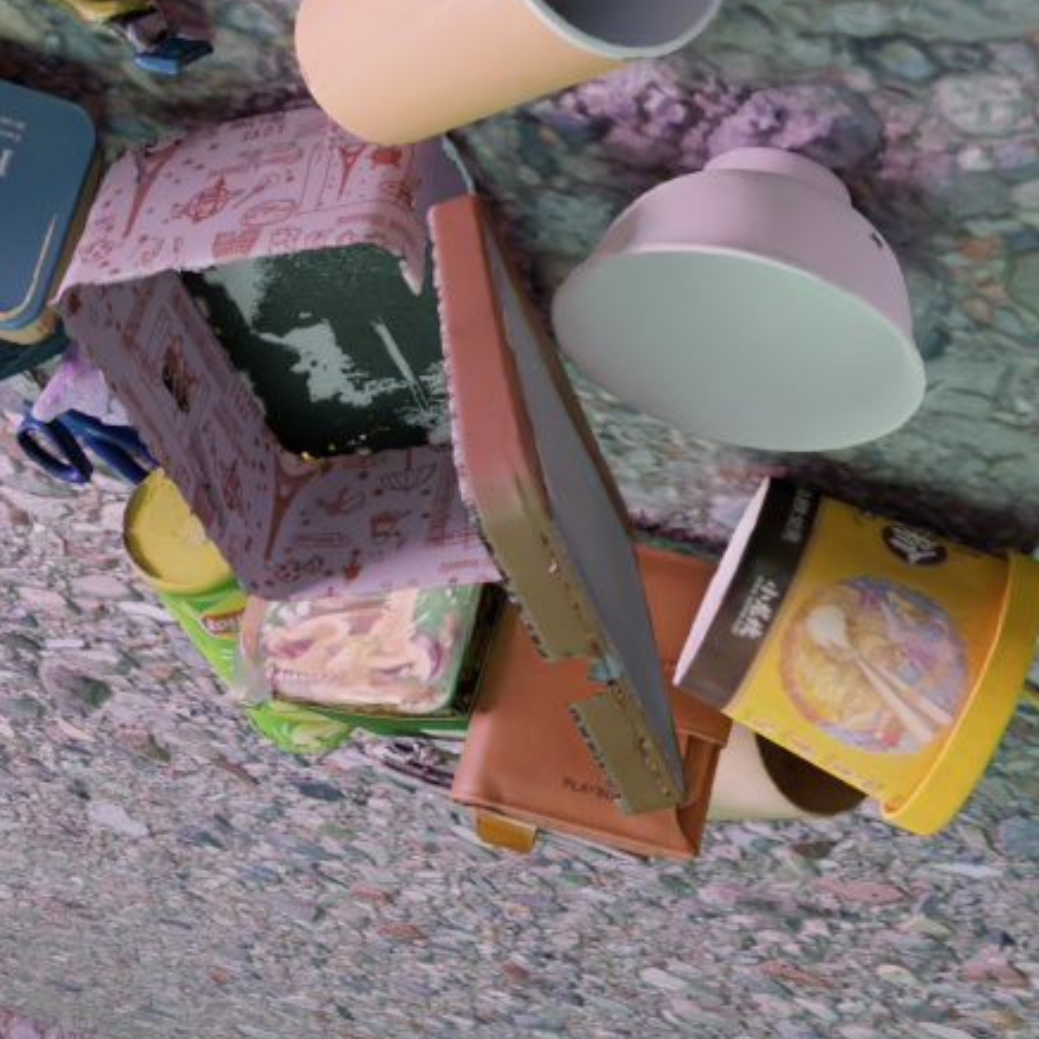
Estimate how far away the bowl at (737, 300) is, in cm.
69.6
